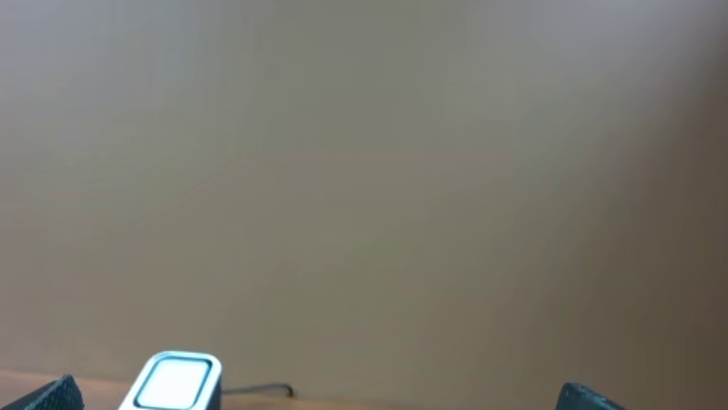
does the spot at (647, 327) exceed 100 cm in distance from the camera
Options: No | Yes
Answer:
No
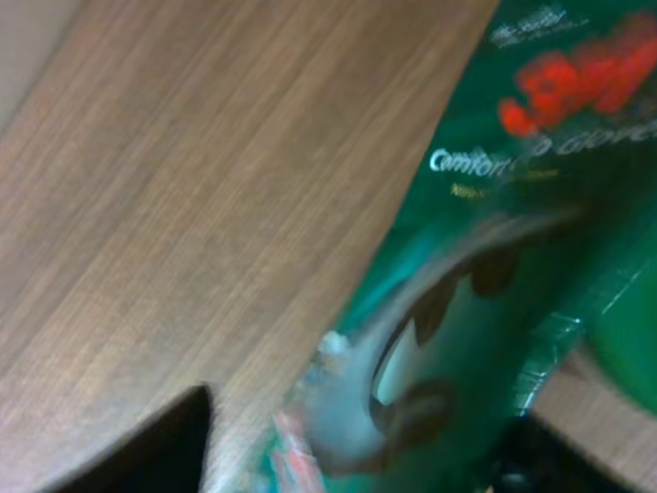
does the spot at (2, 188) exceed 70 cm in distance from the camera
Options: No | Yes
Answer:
No
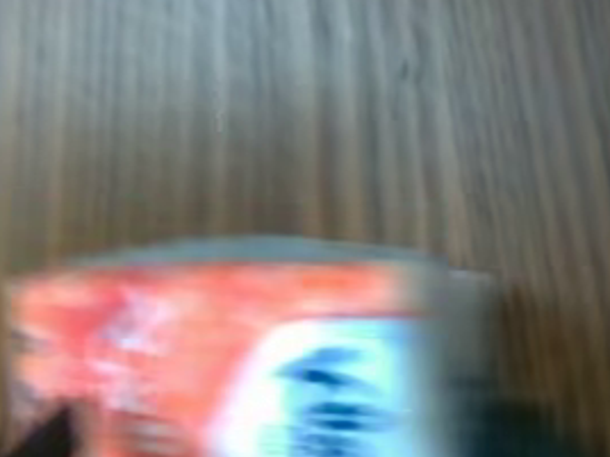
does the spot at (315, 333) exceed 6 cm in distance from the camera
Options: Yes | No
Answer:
Yes
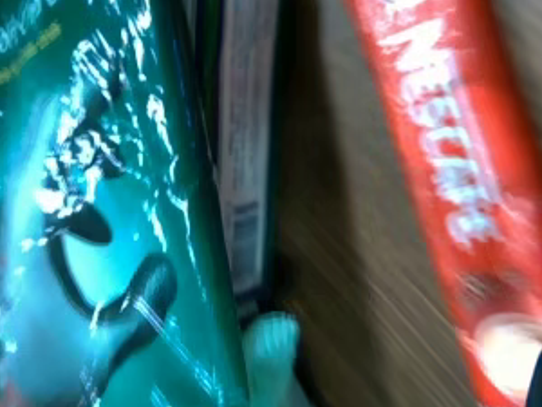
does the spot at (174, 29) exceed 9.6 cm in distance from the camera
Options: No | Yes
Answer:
Yes
